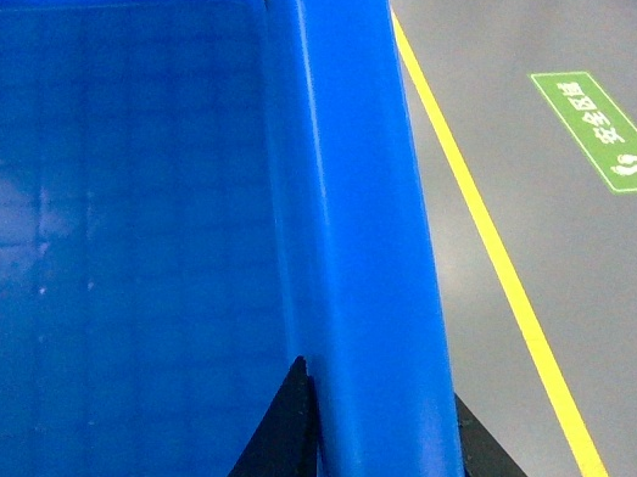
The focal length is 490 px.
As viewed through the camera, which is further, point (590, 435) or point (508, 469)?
point (590, 435)

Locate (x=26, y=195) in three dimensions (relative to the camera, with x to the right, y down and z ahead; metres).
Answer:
(-0.136, -0.020, 0.228)

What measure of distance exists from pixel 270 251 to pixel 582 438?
3.825 feet

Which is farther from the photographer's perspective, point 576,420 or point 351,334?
point 576,420

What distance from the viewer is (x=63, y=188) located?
0.754ft

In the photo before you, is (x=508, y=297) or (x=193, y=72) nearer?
(x=193, y=72)

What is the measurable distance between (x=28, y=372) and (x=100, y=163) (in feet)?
0.328

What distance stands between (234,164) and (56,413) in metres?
0.135

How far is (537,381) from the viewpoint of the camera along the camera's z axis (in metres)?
1.178

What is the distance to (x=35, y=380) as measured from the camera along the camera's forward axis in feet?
0.672

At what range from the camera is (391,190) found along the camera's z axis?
0.072 meters

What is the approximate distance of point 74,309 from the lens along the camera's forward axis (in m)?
0.214

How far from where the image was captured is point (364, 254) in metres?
0.070

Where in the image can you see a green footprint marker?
[607, 132]

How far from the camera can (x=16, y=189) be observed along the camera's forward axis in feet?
0.748

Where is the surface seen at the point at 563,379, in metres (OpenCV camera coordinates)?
(0.605, 0.349, 1.181)

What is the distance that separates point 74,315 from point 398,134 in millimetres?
191

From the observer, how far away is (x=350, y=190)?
7.2 centimetres
